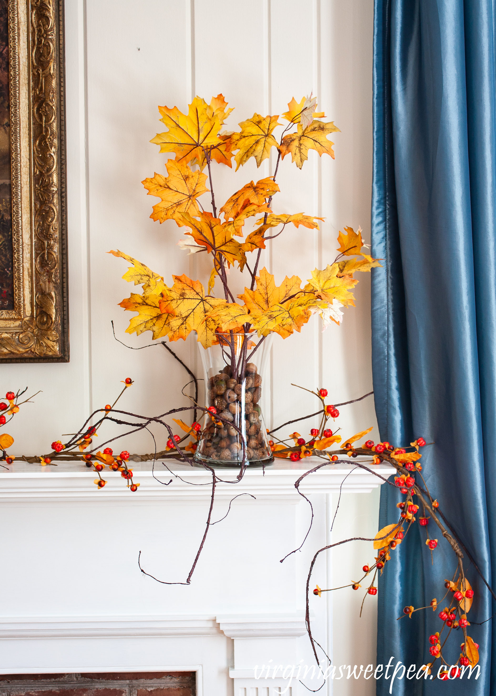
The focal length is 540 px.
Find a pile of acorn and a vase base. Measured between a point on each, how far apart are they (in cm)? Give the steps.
Pile of acorn: at (235, 415), depth ~ 92.8 cm
Vase base: at (232, 463), depth ~ 92.5 cm
Offset in the image plane ~ 8.3 cm
Depth offset = 92.8 - 92.5 = 0.3 cm
Distance = sqrt(offset in the image plane**2 + depth offset**2) = sqrt(8.3**2 + 0.3**2) = 8.3 cm
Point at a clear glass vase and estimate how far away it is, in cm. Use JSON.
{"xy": [235, 402], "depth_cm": 92.8}
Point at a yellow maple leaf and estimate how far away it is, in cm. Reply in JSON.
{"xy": [191, 311], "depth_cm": 89.6}
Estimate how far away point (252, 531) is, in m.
1.00
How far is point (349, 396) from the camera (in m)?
1.13
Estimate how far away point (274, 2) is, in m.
1.12
